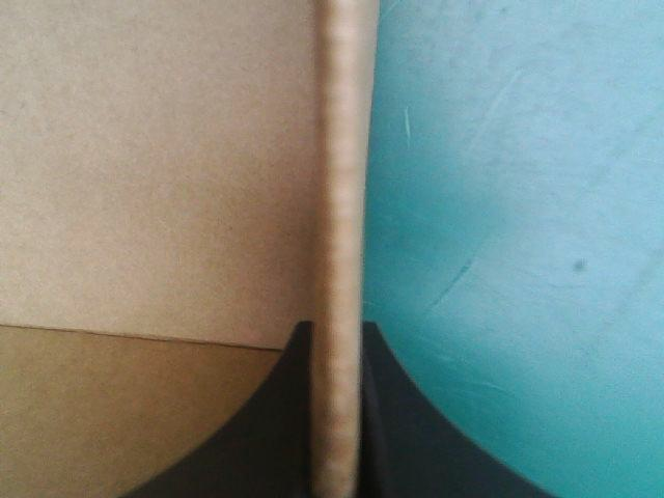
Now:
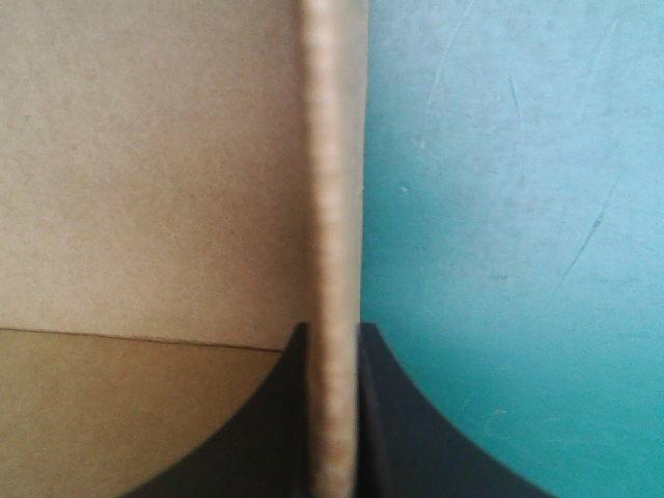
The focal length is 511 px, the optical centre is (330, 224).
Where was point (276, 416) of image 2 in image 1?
on the gripper
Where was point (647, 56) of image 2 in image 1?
[528, 115]
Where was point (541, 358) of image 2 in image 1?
hidden
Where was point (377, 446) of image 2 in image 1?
on the gripper
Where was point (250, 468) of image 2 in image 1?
on the gripper
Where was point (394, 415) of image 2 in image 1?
on the gripper
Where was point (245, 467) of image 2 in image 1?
on the gripper
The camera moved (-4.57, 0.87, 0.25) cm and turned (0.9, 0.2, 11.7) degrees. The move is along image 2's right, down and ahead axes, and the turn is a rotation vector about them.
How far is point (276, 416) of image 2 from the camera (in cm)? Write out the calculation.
In image 1: it moves with the camera, so can't triangulate
Depth ≈ 7.9 cm
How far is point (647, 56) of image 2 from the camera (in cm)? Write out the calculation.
In image 1: (528, 115)
Lens distortion: small
Without the rotation = (528, 115) rotated by (-0.9, -0.2, -11.7) degrees = (500, 86)
Disparity in x = 500 − 647 = -147 px
Pixels from centre = 500 − 330 = 170 px
Depth = (focal length × move right − pixels from centre × move ahead) / disparity = (511 × (-4.57) − 170 × 0.25) / (-147) = (-2335.27 − 42.5) / (-147) = -2377.77 / (-147) = 16.2 cm
